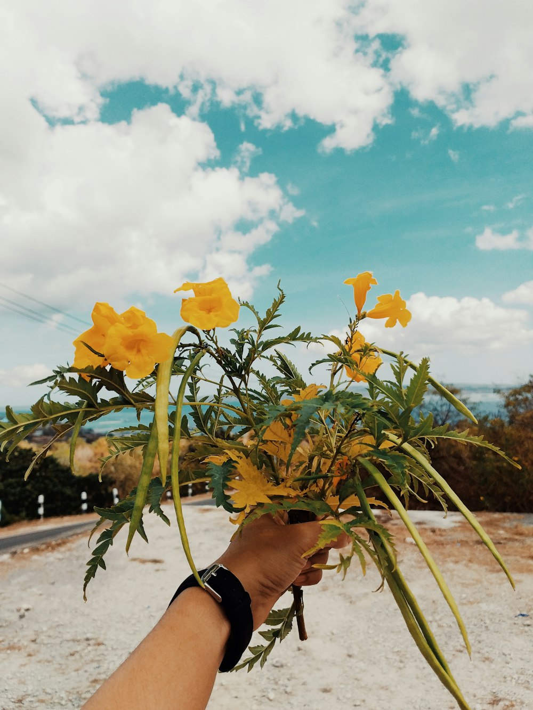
depth from camera for the long green seed pod near (177, 463)
[inches]
16.6
Tell me the distance from the viewpoint to the yellow flower near (136, 344). [inches]
18.4
From this vantage point, how far off is the point at (352, 446), in inches?
21.1
What's the 3D distance the point at (316, 466) to the yellow flower near (136, 344), in inches?
7.7
Find the depth of the point at (218, 606). [inches]
20.5
How far is the long green seed pod near (177, 463) located from the point at (352, 446), in inches?
6.8
